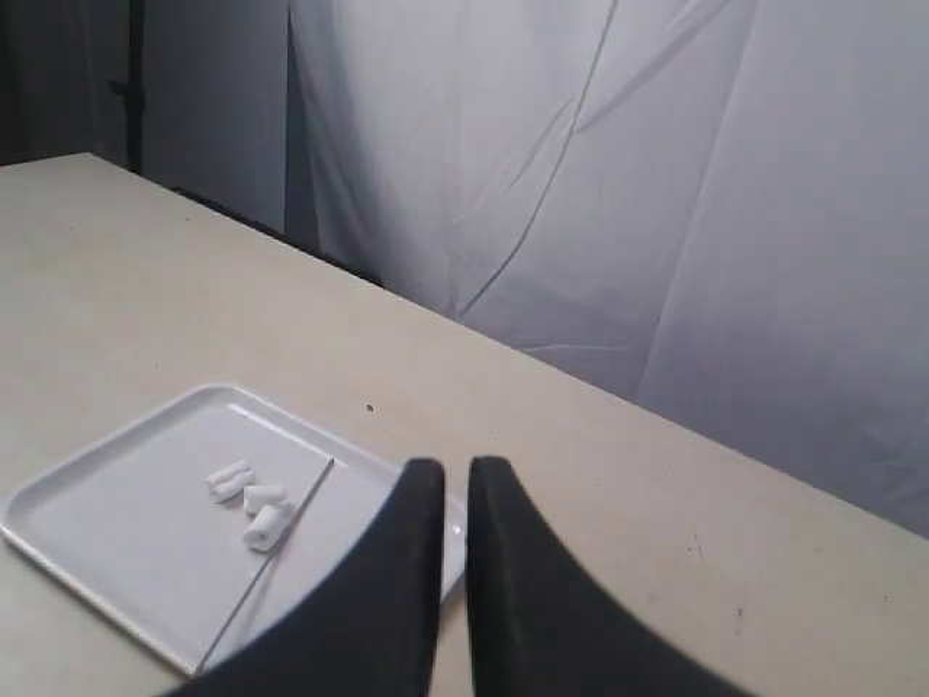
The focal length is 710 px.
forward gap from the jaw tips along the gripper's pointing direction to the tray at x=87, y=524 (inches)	11.1
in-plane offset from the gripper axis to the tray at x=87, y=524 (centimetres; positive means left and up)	(23.2, -20.8)
